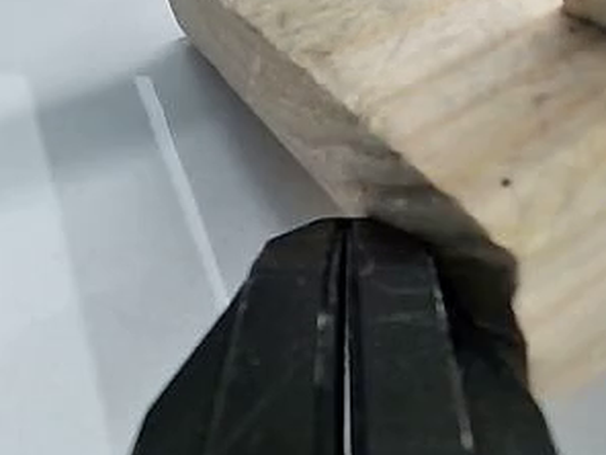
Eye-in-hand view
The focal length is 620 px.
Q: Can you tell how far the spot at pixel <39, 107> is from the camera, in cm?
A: The spot at pixel <39, 107> sits about 15.4 centimeters away.
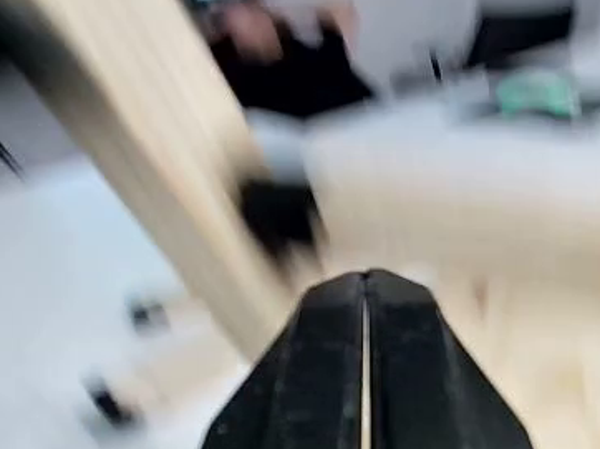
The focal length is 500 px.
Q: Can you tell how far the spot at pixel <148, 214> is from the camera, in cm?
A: The spot at pixel <148, 214> sits about 12.9 centimeters away.
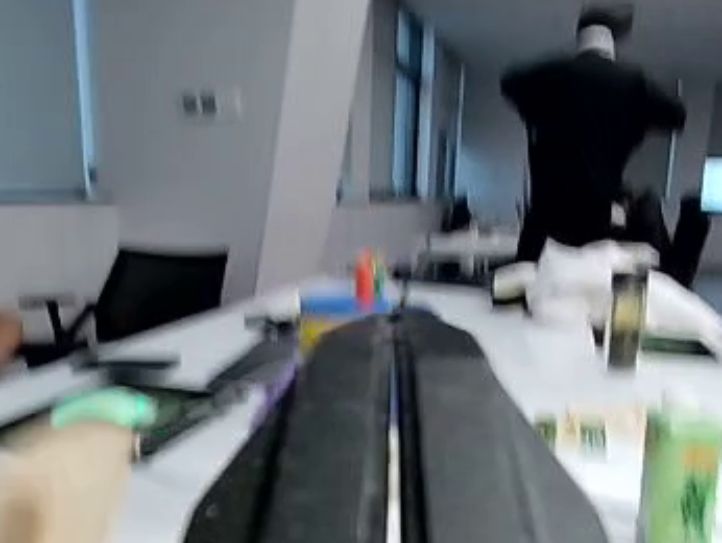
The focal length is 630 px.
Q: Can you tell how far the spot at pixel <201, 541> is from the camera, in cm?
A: The spot at pixel <201, 541> sits about 5.9 centimeters away.
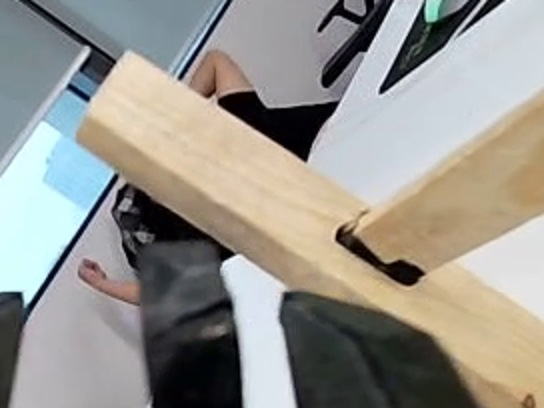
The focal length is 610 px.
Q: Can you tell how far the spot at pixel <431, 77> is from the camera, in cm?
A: The spot at pixel <431, 77> sits about 70.8 centimeters away.
